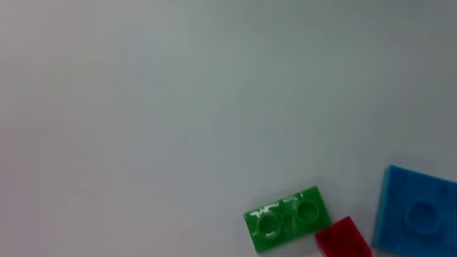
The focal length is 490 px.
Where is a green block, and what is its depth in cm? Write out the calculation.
Position in the image: (286, 218)
Opposite edges: (250, 234), (325, 205)
Span in the image = sqrt((325 - 250)**2 + (234 - 205)**2) = 80 px
Real span ~ 3.1 cm
Depth = focal length * real span / span in the image = 490 * 3.1 / 80 = 19.0 cm
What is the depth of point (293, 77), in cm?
21.5
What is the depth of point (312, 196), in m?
0.191
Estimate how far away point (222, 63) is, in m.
0.217
